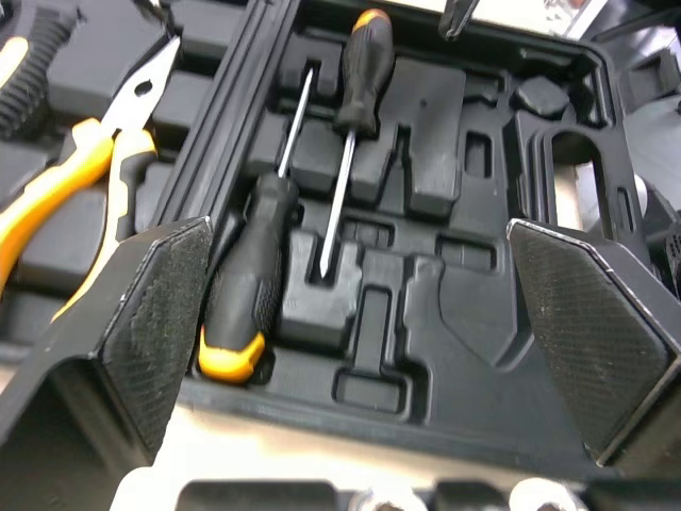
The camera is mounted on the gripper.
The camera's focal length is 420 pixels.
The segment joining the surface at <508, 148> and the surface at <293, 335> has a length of 6 inches.
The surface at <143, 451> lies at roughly 3 inches from the camera.
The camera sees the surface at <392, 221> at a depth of 8 inches.
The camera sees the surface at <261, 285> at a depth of 6 inches.
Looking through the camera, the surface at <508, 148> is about 9 inches away.
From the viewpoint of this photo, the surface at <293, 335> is 6 inches away.
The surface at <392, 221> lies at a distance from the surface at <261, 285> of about 3 inches.
